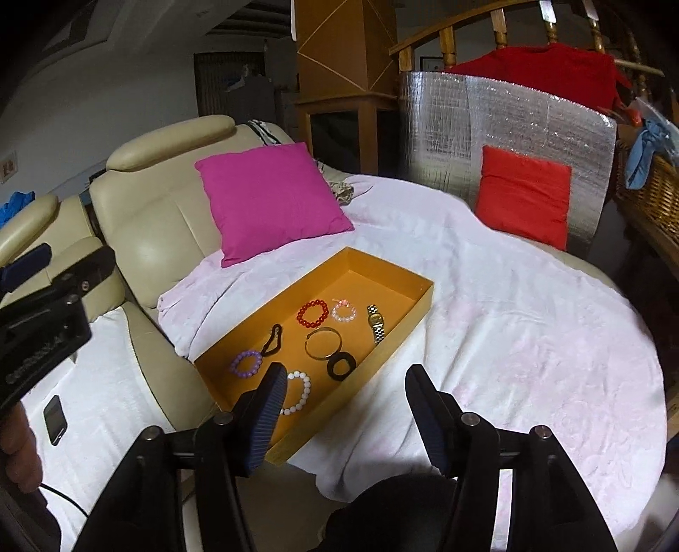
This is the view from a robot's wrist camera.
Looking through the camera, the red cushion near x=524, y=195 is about 767 mm away.
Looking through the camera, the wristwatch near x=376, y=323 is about 427 mm away.
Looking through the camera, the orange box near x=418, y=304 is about 390 mm away.
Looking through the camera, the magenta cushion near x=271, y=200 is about 667 mm away.
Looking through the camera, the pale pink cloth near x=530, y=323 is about 404 mm away.
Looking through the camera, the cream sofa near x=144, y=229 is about 570 mm away.
